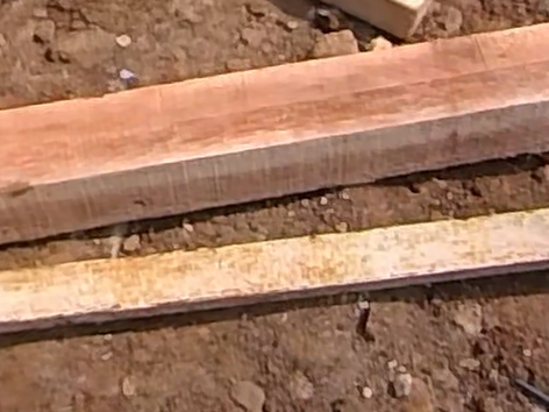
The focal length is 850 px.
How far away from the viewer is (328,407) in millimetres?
535

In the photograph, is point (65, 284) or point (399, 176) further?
point (399, 176)

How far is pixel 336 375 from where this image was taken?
541mm

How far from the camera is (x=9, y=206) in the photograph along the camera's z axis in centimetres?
55.4

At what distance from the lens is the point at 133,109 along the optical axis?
0.609 m

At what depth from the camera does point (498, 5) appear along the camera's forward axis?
0.725 meters

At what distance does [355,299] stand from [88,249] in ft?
0.629

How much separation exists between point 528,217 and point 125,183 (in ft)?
0.867

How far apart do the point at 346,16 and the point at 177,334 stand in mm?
297

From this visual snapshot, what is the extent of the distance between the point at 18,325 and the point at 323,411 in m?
0.196

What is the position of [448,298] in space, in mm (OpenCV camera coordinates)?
(117, 62, 570)

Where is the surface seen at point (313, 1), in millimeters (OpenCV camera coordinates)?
(32, -169, 695)

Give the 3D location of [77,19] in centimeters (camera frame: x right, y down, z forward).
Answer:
(-16.2, -15.4, 69.8)

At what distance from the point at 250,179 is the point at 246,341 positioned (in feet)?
0.355

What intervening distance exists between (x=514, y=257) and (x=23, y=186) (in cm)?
31.5

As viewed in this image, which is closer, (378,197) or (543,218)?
(543,218)

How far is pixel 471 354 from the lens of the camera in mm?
565

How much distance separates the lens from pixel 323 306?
0.557 m

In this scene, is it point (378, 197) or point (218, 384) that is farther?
point (378, 197)

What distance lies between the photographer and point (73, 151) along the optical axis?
1.830ft

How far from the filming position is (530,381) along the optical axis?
56.0 centimetres
